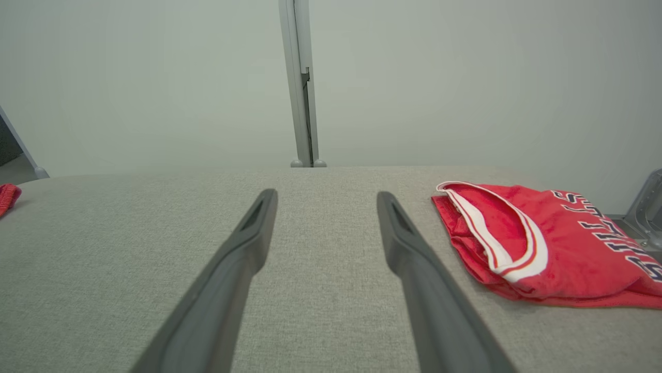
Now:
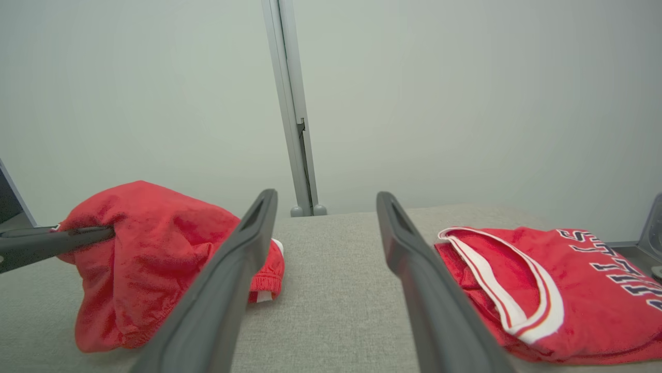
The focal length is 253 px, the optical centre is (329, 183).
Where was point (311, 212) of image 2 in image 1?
[311, 165]
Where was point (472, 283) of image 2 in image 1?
[465, 230]
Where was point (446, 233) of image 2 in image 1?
[444, 186]
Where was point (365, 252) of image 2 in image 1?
[365, 200]
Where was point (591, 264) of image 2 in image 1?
[579, 222]
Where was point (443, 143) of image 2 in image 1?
[450, 103]
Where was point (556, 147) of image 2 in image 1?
[563, 116]
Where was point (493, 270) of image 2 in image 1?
[486, 221]
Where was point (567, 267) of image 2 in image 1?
[555, 223]
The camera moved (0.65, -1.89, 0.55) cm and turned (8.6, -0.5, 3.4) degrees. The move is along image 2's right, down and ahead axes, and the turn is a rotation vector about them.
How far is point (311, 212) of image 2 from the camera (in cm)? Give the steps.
Match in image 1: (311, 165)
Lens distortion: small
With the camera's turn undone = (311, 165) rotated by (-8.6, 0.5, -3.4) degrees = (313, 204)
Shift in y = 204 − 212 = -8 px, too small to triangulate
Estimated depth ≈ 77.6 cm
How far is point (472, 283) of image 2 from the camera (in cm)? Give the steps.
Match in image 1: (465, 230)
Lens distortion: small
With the camera's turn undone = (465, 230) rotated by (-8.6, 0.5, -3.4) degrees = (477, 262)
Shift in y = 262 − 283 = -21 px
Pixels from centre = 262 − 183 = 79 px
Depth = (focal length × move down − pixels from centre × move ahead) / shift = (253 × (-1.89) − 79 × 0.55) / (-21) = (-478.17 − 43.45) / (-21) = -521.62 / (-21) = 24.8 cm
